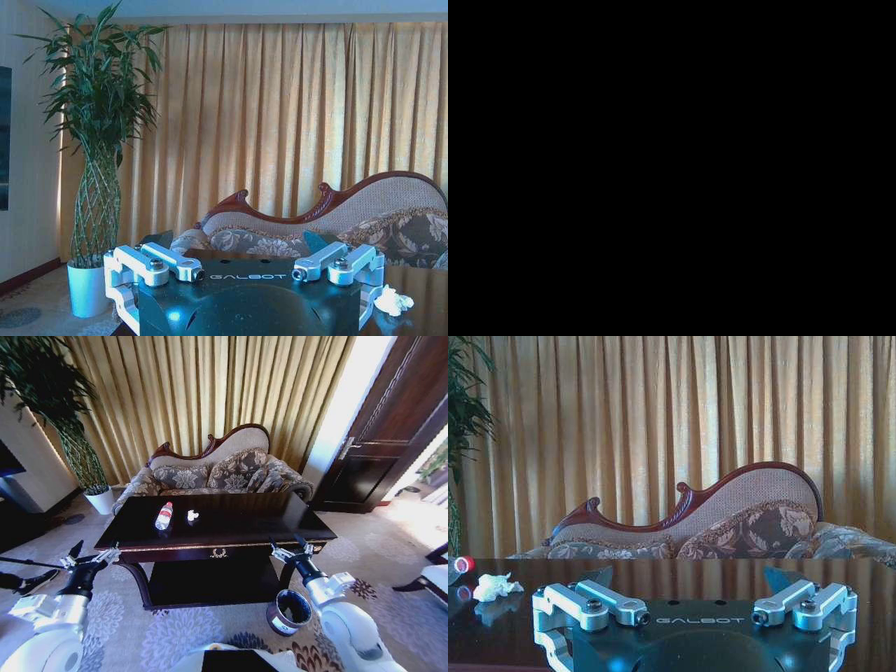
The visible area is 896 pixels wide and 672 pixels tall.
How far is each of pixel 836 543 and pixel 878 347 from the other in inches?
76.31

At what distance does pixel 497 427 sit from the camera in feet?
8.554

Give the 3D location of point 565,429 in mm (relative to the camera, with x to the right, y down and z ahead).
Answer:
(-851, -601, 2552)

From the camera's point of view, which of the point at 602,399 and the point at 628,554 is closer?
the point at 628,554

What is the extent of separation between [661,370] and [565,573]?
2.111 meters

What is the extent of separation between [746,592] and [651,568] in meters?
0.234

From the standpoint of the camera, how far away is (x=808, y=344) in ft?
7.634

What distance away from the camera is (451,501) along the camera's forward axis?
205.3cm

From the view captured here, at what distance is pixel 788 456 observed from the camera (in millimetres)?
2415

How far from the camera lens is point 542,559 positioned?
0.798m

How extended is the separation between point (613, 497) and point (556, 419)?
0.777 m

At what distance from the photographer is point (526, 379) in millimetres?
2550

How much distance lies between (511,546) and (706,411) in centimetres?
193.3

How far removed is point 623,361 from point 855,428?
182.6 cm

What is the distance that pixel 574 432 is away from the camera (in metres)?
2.547

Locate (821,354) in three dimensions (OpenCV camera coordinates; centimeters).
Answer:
(110.2, -110.8, 231.7)

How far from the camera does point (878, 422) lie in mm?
2317

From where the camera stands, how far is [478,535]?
8.821ft

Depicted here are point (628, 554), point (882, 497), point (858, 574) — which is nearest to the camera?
point (858, 574)

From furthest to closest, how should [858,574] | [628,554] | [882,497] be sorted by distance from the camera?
[882,497] > [628,554] > [858,574]

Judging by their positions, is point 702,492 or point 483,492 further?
point 483,492

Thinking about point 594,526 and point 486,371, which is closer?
point 594,526

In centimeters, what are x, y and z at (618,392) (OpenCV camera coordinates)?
(-42.1, -87.2, 248.0)
